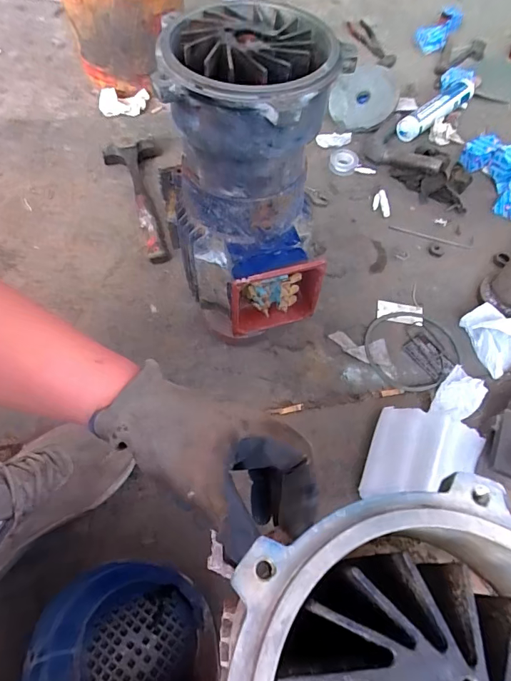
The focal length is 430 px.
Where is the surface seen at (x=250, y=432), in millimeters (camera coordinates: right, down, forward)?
(-3, 65, 299)

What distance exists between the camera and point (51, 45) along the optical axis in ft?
3.68

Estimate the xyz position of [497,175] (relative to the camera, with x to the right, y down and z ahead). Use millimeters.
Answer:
(507, -345, 895)

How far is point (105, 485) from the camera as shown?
544 millimetres

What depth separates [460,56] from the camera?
1168 millimetres

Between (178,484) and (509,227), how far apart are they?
0.87 meters

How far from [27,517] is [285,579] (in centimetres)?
42.8

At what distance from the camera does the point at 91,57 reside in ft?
3.36

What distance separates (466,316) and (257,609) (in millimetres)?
690

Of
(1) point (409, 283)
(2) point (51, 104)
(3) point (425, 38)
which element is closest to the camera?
(1) point (409, 283)

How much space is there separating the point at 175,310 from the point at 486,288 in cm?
55.9

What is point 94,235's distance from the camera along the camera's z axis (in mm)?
826

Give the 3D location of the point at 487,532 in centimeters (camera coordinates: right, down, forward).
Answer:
(9.6, 8.0, 17.7)

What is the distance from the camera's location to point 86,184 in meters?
0.88

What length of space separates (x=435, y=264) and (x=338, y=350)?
28.1 cm

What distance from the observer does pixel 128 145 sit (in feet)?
2.90

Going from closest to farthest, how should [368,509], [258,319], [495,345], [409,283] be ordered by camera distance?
1. [368,509]
2. [258,319]
3. [495,345]
4. [409,283]

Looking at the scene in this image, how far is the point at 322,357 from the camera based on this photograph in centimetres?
70.9

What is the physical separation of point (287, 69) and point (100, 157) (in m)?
0.66

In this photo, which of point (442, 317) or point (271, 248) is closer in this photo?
point (271, 248)

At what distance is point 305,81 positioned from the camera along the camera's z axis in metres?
0.35

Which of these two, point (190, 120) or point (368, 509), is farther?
point (190, 120)
